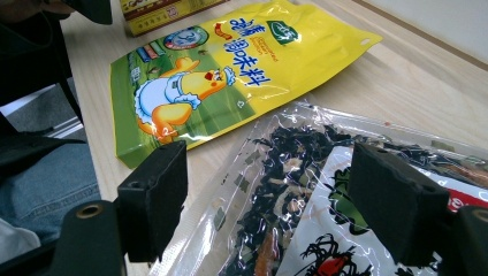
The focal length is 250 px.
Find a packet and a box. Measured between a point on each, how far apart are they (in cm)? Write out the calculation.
Packet: pixel (198, 82), depth ≈ 18.8 cm
Box: pixel (147, 14), depth ≈ 26.9 cm
Gap in the image plane ≈ 11.6 cm
Depth gap = 26.9 - 18.8 = 8.1 cm
Distance = √(gap in the image plane² + depth gap²) = √(11.6² + 8.1²) = 14.1 cm
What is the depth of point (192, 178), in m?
0.170
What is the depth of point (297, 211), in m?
0.131
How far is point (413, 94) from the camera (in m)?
0.176
